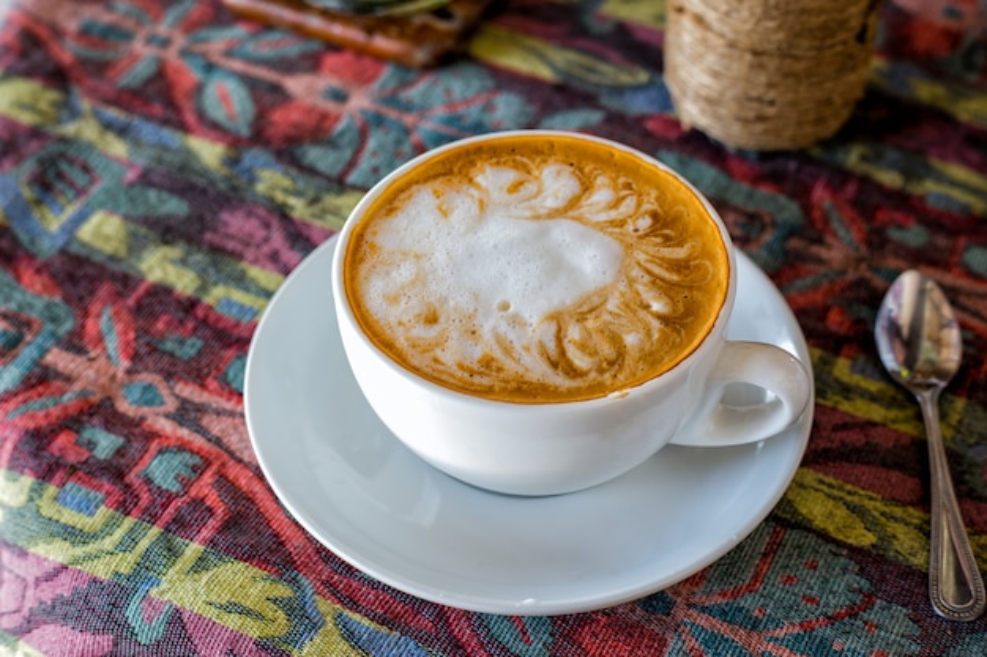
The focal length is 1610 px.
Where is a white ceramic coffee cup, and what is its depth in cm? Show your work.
Position in the image: (573, 424)
Edge pixels: (360, 386), (804, 405)
Apparent span = √((804 − 360)² + (405 − 386)²) = 444 px
True span ≈ 11.5 cm
Distance from the camera = focal length × true span / apparent span = 1610 × 11.5 / 444 = 41.7 cm
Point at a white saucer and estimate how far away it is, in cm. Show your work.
Position in the image: (481, 523)
Edge pixels: (254, 443), (760, 519)
Apparent span = √((760 − 254)² + (519 − 443)²) = 512 px
True span ≈ 13.8 cm
Distance from the camera = focal length × true span / apparent span = 1610 × 13.8 / 512 = 43.4 cm
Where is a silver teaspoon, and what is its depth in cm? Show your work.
Position in the image: (926, 377)
Edge pixels: (910, 273), (960, 619)
Apparent span = √((960 − 910)² + (619 − 273)²) = 350 px
True span ≈ 10.7 cm
Distance from the camera = focal length × true span / apparent span = 1610 × 10.7 / 350 = 49.2 cm
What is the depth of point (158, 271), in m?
0.524
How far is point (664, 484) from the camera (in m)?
0.439
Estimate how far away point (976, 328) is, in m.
0.507
